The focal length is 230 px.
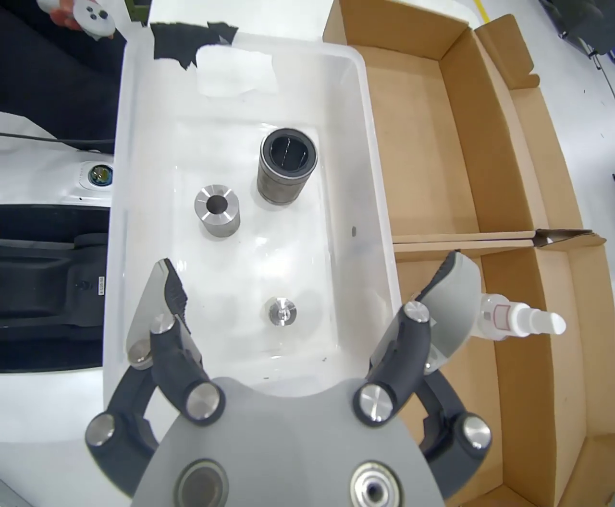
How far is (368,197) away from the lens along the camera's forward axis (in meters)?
0.191

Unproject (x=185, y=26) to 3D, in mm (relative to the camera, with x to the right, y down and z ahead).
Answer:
(-89, -170, 168)

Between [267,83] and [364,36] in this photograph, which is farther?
[364,36]

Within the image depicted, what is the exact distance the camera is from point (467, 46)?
0.306 m

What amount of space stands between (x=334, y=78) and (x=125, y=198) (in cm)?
21.4

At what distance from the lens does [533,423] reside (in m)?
0.233

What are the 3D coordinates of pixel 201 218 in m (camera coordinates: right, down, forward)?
(-0.084, -0.021, 0.197)

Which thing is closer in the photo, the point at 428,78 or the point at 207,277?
the point at 207,277

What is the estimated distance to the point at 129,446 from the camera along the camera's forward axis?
0.060m

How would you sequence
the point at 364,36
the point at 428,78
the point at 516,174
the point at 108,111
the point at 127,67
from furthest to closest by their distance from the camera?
the point at 108,111 → the point at 428,78 → the point at 364,36 → the point at 516,174 → the point at 127,67

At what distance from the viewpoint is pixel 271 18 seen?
31.1 cm

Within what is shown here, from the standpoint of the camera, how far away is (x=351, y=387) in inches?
2.40

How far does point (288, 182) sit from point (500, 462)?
0.442 meters

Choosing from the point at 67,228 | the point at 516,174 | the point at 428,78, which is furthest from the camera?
the point at 67,228

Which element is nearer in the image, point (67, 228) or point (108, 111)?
point (108, 111)

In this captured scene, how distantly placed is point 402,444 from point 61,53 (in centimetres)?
65.4

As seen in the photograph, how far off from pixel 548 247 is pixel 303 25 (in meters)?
0.438

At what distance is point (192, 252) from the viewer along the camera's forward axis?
0.238m

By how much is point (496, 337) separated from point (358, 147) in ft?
0.651

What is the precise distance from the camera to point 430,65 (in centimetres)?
34.9

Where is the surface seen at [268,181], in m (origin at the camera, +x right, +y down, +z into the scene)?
(-0.029, -0.057, 0.215)

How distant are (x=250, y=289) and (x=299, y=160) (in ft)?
0.466

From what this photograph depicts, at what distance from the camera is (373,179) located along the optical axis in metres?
0.184
